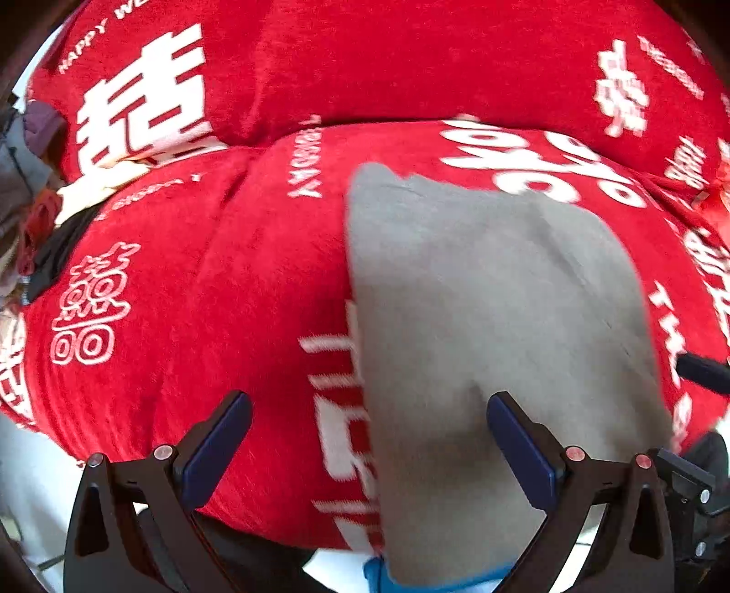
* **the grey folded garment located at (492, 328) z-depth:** 13.9 centimeters
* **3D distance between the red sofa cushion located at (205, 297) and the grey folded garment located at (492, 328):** 23.1 centimeters
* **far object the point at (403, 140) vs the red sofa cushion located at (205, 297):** the point at (403, 140)
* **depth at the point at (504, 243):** 16.7 centimeters
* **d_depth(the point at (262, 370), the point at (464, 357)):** 5.1 centimeters
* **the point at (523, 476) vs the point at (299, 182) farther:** the point at (299, 182)
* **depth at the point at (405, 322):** 14.3 centimeters
